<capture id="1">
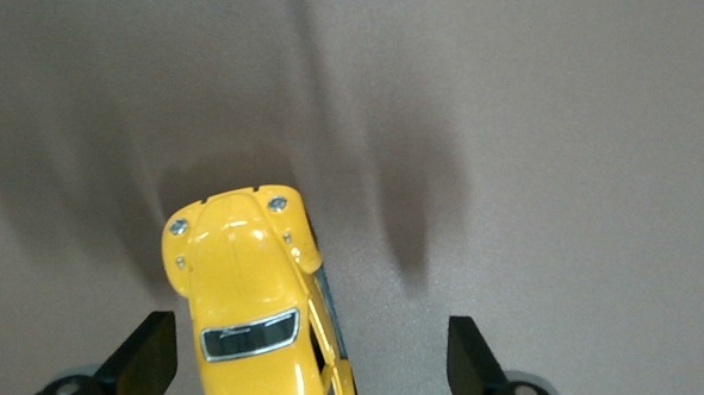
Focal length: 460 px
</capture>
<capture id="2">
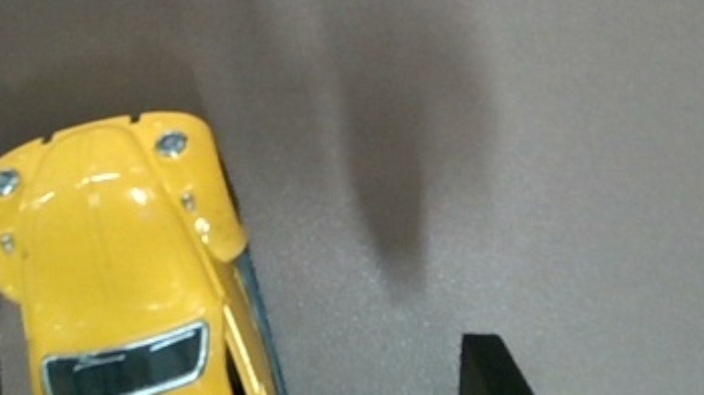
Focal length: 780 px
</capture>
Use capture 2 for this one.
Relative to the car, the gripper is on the right.
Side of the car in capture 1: left.
